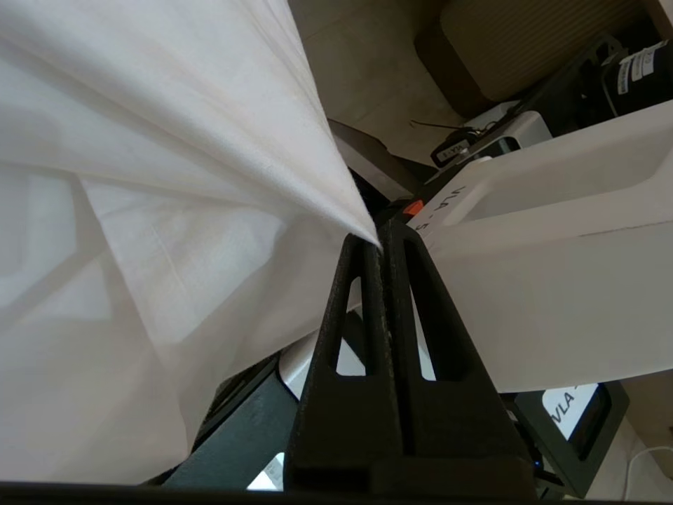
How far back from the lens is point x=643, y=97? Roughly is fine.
Depth: 48 cm.

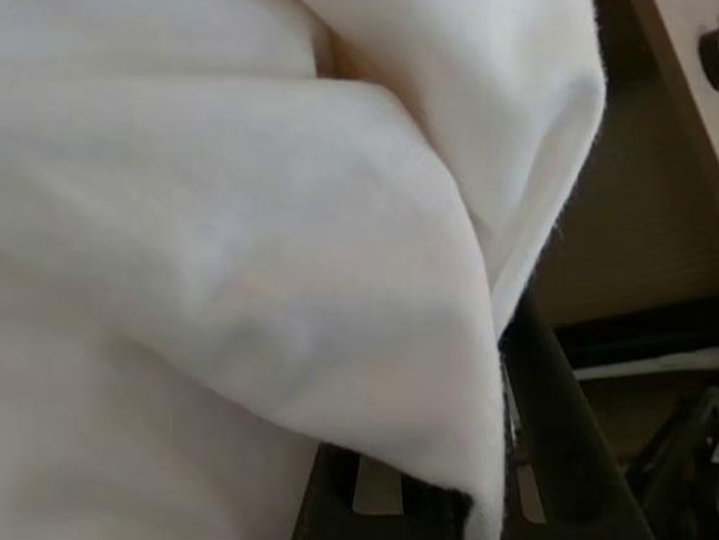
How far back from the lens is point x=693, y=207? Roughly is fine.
Depth: 81 cm.

